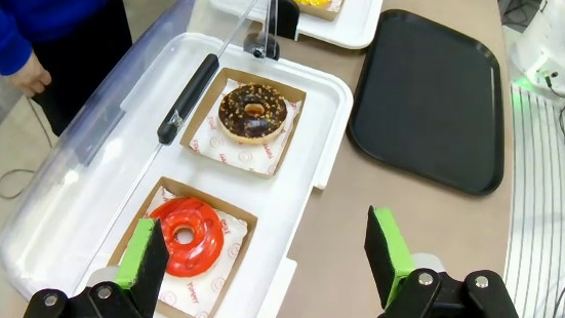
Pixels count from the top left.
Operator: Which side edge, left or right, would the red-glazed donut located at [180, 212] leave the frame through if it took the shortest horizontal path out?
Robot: Left.
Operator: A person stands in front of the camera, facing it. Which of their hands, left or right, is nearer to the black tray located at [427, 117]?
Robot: Left.
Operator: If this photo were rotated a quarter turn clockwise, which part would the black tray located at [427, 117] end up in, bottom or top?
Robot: Bottom.
